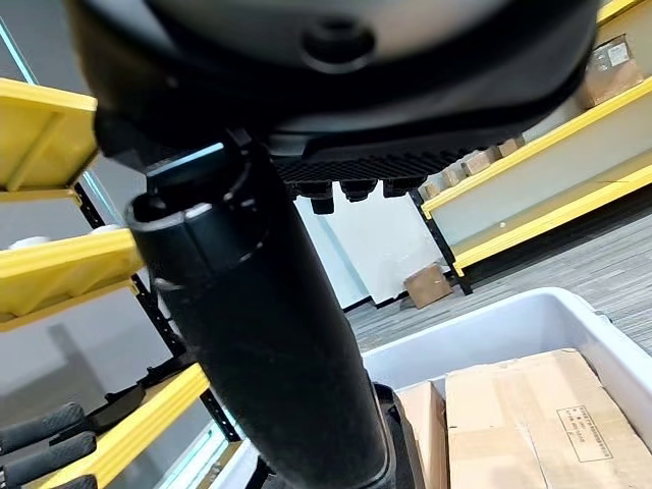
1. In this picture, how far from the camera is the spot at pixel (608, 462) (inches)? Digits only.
10.9
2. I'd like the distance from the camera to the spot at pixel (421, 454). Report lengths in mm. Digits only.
363
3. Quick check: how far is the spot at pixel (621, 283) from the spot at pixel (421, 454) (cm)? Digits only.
119.2
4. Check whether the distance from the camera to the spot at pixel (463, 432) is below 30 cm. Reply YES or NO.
NO
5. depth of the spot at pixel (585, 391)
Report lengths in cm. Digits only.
34.9
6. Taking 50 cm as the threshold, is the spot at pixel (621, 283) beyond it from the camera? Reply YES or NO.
YES
